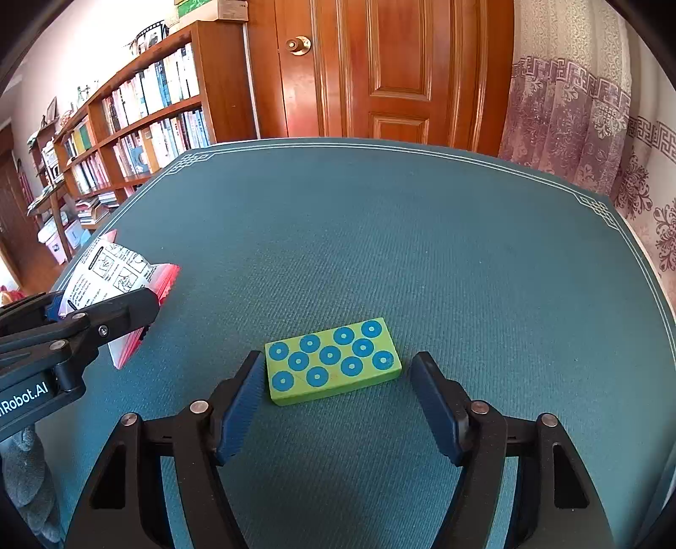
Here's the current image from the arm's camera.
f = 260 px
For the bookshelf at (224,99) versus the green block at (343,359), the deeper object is the bookshelf.
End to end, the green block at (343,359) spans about 5.9 cm.
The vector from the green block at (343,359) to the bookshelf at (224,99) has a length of 86.0 cm.
